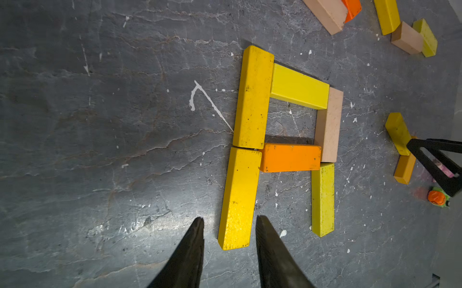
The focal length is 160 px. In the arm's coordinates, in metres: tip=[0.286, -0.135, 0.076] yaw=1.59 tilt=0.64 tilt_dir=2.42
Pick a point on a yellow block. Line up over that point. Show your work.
Yellow block: at (240, 196)
Where the gripper would land: (200, 194)
Error right in the picture ≈ 0.035 m
Error up in the picture ≈ -0.004 m
Picture right, in the arm's axes = (cos(yaw), sin(yaw)) = (cos(1.59), sin(1.59)) = (-0.019, 1.000)
Picture up, in the arm's axes = (-sin(yaw), cos(yaw)) = (-1.000, -0.019)
Move = error right * picture right + error up * picture up = 0.035 * (-0.019, 1.000) + (-0.004) * (-1.000, -0.019) = (0.003, 0.035) m
Goal = tip + move = (0.286, -0.135) + (0.003, 0.035) = (0.289, -0.100) m
Distance to move = sqrt(0.003^2 + 0.035^2) = 0.035 m
Lined up before moving (within 0.02 m)? 0.035 >= 0.02, so no
